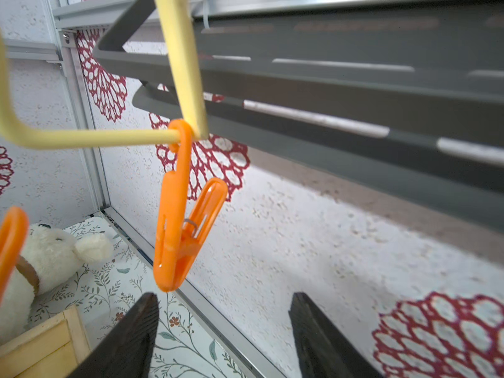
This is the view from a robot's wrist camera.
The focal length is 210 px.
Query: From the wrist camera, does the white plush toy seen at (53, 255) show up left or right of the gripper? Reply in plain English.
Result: For alignment with the white plush toy seen at (53, 255), the direction of travel is left.
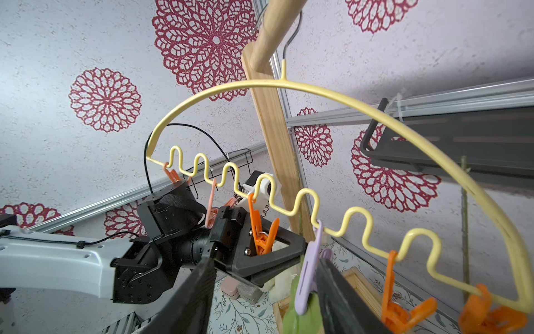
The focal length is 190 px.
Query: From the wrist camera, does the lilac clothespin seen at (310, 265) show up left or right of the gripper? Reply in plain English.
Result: For alignment with the lilac clothespin seen at (310, 265), the direction of travel is right.
